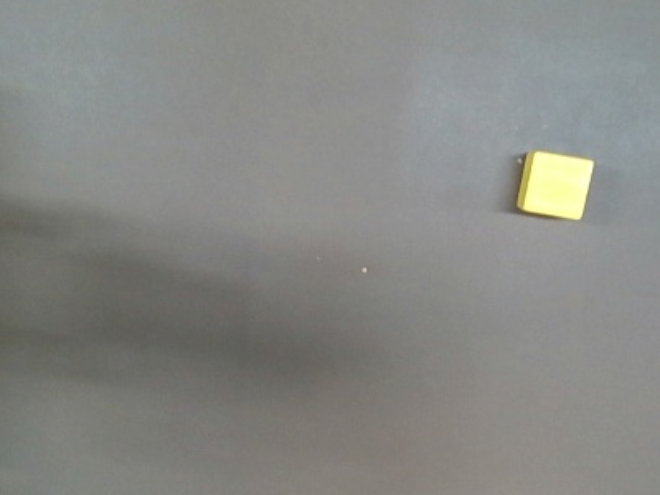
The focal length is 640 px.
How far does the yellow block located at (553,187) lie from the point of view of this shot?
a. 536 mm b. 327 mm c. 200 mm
a. 536 mm
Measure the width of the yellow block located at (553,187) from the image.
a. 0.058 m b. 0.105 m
a. 0.058 m
